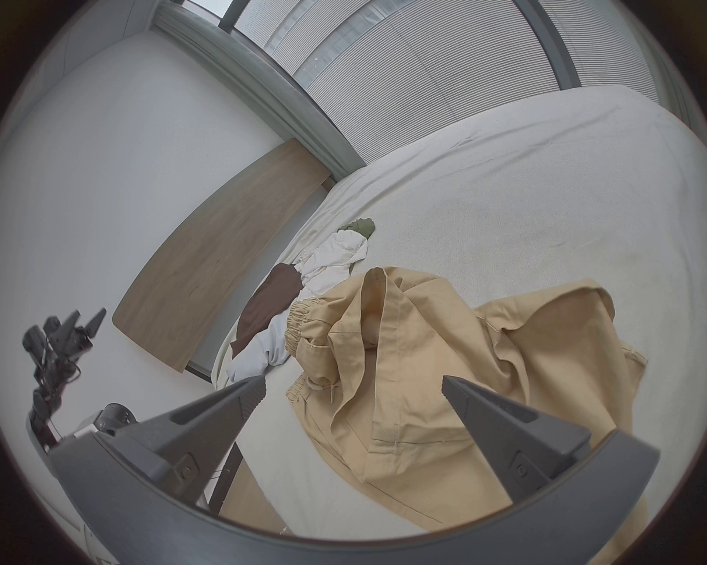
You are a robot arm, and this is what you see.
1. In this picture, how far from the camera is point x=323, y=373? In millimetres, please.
I'd estimate 209 millimetres.
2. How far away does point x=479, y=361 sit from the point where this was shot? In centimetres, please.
Its depth is about 13.9 centimetres.
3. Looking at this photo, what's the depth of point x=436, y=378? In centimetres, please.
Roughly 14.7 centimetres.
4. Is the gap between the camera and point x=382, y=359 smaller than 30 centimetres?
yep
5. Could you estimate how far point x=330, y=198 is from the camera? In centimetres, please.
Approximately 107.5 centimetres.
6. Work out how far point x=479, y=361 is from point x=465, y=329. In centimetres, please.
Close to 3.4 centimetres.
